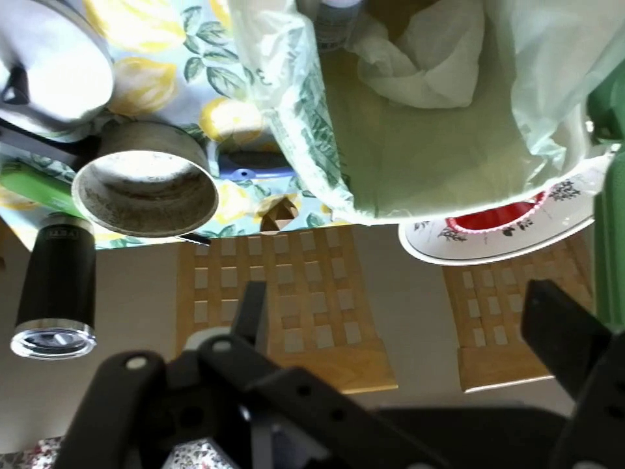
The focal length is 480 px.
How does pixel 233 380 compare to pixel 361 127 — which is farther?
pixel 361 127

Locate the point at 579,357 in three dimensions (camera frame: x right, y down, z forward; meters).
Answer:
(0.072, 0.033, 0.129)

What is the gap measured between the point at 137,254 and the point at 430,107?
4.363 ft

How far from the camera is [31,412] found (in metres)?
1.311

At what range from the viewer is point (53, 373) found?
1.363 metres

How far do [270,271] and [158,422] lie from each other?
867mm

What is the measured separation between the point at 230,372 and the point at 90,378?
144.6cm

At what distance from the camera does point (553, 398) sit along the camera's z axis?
1470 millimetres

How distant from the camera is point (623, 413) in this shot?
8.4cm

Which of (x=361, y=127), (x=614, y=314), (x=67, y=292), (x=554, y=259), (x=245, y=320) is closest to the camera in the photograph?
(x=245, y=320)

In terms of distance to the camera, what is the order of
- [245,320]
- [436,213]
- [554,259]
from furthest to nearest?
[554,259]
[436,213]
[245,320]

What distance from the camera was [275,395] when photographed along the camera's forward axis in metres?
0.089

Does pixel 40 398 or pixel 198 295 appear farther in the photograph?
pixel 40 398

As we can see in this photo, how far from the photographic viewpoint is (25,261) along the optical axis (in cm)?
133.4

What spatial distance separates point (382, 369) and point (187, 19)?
0.675 metres

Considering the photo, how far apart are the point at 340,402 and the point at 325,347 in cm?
83.5

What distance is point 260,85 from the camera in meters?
0.264

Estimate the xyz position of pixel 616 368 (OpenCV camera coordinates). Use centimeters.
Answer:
(6.2, 2.7, 9.8)

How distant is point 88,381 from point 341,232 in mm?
885

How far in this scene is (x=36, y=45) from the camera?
41.4cm

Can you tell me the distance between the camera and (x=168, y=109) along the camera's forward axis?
52.7cm

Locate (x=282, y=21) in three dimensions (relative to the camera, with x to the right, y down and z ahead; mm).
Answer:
(-14, -103, 231)

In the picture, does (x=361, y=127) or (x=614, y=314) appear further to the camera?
(x=361, y=127)
